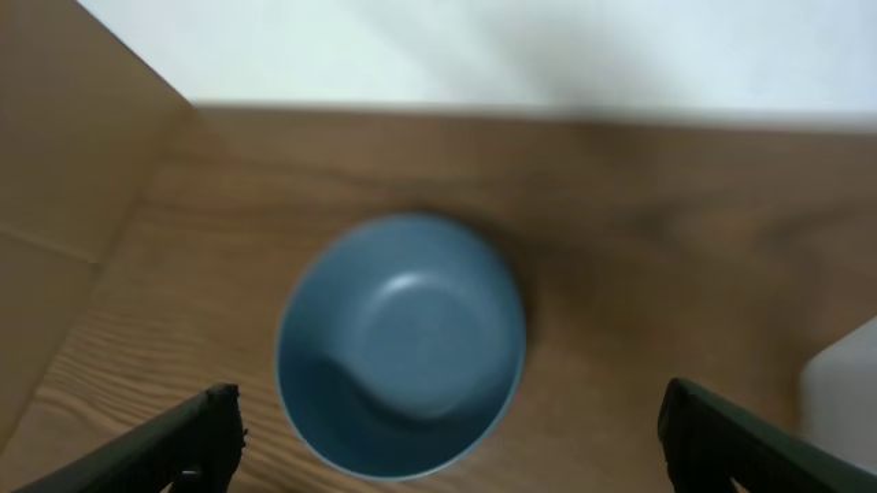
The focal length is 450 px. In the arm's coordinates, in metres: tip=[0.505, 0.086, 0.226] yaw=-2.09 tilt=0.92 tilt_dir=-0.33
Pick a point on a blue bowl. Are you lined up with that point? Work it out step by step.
Blue bowl: at (400, 341)
Where the gripper would land, going straight down: (518, 441)
Error right in the picture ≈ -0.086 m
Error up in the picture ≈ 0.070 m
Picture right, in the arm's axes = (cos(yaw), sin(yaw)) = (cos(-2.09), sin(-2.09)) = (-0.496, -0.868)
Picture up, in the arm's axes = (-sin(yaw), cos(yaw)) = (0.868, -0.496)
Move = error right × picture right + error up × picture up = -0.086 × (-0.496, -0.868) + 0.070 × (0.868, -0.496) = (0.103, 0.040) m
New position = tip + move = (0.505, 0.086) + (0.103, 0.040) = (0.608, 0.126) m
Length of the move = √(0.103² + 0.040²) = 0.110 m
Lined up (within 0.02 m)? 0.110 ≥ 0.02, so no
